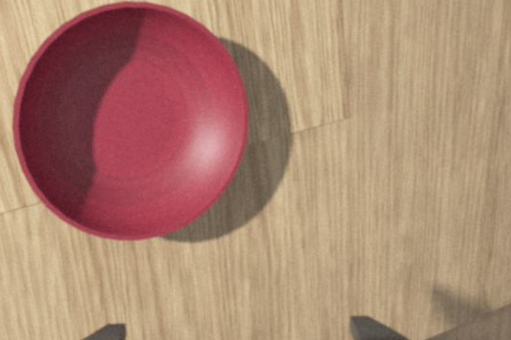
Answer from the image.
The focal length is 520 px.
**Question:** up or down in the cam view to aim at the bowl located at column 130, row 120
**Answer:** Up in the wrist-cam view.

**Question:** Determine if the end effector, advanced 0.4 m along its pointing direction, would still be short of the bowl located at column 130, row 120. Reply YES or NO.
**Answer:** NO

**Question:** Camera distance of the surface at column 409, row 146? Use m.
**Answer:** It's 0.454 m away.

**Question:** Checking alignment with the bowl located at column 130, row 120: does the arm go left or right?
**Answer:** Left for the bowl located at column 130, row 120.

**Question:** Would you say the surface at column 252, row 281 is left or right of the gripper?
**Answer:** Right, as far as I can tell.

